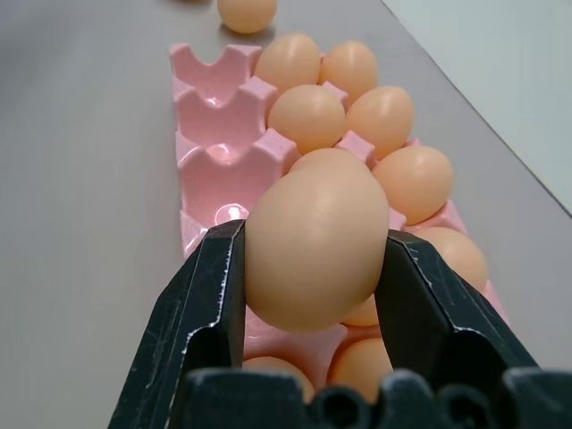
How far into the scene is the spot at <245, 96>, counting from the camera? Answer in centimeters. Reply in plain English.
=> The spot at <245, 96> is at a depth of 19.6cm.
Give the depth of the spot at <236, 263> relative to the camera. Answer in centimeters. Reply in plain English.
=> The spot at <236, 263> appears at a camera distance of 8.1cm.
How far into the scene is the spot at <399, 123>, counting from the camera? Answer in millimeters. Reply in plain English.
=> The spot at <399, 123> is at a depth of 198mm.
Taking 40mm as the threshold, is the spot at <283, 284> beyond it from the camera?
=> Yes
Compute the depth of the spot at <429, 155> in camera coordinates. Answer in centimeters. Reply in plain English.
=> The spot at <429, 155> is at a depth of 17.8cm.
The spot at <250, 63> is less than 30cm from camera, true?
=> Yes
